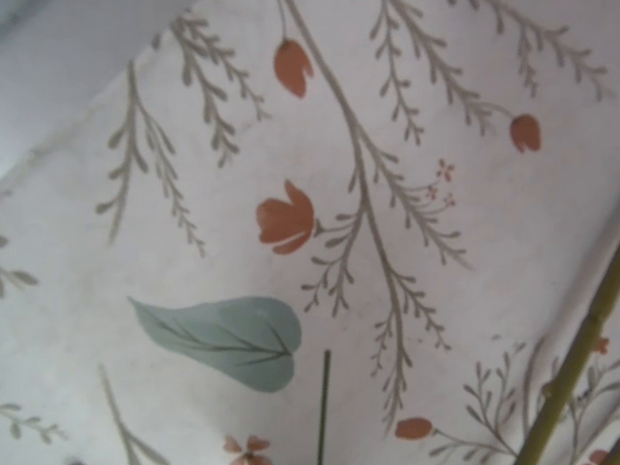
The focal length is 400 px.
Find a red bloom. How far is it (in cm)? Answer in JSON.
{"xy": [284, 218], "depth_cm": 7.7}
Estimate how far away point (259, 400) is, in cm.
8.6
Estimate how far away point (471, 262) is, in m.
0.082
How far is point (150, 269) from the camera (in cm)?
7.8
